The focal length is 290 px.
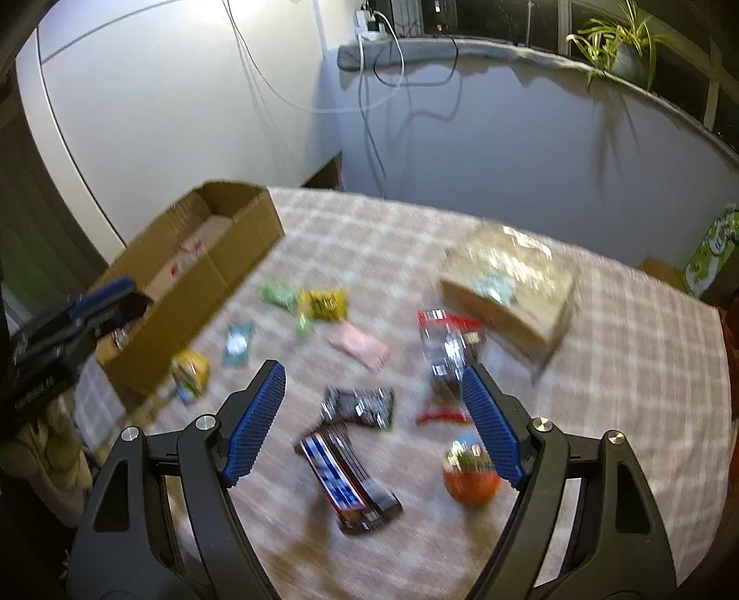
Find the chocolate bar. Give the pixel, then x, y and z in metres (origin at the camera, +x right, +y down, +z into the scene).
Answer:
(348, 480), at (-0.014, 0.113, 0.143)

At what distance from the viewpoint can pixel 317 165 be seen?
69.2 centimetres

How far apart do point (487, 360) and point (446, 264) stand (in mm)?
85

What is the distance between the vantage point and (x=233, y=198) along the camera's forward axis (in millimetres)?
337

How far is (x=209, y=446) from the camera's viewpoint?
0.06m

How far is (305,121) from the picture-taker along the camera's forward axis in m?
0.59

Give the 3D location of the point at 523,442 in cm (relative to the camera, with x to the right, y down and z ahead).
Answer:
(4.3, 4.3, 6.5)

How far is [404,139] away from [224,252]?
59.5 cm

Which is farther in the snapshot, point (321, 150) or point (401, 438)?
point (321, 150)

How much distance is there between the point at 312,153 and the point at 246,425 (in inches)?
28.09

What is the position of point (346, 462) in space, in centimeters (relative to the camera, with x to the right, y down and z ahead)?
(-1.5, 10.4, 15.0)

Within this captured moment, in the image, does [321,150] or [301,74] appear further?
[321,150]

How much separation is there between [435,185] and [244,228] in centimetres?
60.6

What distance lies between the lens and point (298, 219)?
34.2 centimetres

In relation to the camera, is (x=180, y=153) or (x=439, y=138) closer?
(x=180, y=153)

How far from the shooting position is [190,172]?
375 mm

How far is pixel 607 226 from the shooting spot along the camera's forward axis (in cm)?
55.0

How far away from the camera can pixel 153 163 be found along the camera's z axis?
0.30 meters
